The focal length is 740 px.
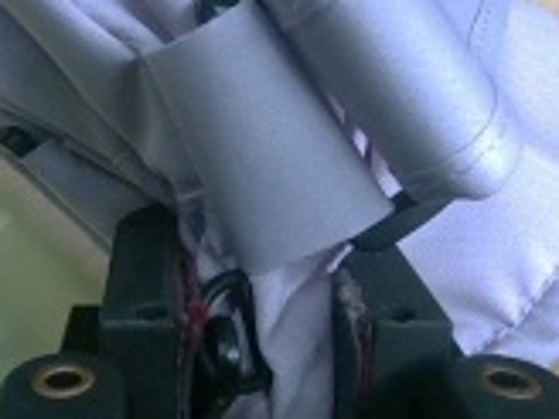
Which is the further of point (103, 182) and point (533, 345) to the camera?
point (533, 345)

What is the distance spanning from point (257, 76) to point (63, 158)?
0.115ft

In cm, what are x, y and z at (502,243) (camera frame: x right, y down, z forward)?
(3.7, 0.6, 13.0)

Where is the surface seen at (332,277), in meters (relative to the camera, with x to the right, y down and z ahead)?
(0.006, 0.008, 0.093)

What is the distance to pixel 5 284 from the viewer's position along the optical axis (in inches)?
9.98

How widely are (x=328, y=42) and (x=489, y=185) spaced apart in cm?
2.4

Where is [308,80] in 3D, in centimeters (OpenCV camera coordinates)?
(0.3, -1.4, 8.4)

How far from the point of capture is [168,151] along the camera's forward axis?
0.292ft

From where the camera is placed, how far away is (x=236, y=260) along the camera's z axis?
3.47 inches

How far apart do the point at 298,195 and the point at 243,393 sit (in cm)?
2.5

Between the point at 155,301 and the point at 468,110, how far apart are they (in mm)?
39

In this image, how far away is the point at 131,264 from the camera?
0.087 m

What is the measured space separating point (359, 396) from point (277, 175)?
26mm

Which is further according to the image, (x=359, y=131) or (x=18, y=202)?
(x=18, y=202)

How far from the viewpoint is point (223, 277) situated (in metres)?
0.090

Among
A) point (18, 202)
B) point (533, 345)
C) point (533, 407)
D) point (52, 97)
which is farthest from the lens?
point (18, 202)

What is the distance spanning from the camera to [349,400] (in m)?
0.082

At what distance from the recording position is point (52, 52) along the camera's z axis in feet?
0.281

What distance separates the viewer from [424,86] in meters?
0.081

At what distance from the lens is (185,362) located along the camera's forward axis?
0.269 feet

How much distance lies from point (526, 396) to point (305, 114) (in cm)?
3.7

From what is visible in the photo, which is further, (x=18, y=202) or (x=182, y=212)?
(x=18, y=202)

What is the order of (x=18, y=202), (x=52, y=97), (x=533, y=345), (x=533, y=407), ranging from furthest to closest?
(x=18, y=202), (x=533, y=345), (x=52, y=97), (x=533, y=407)
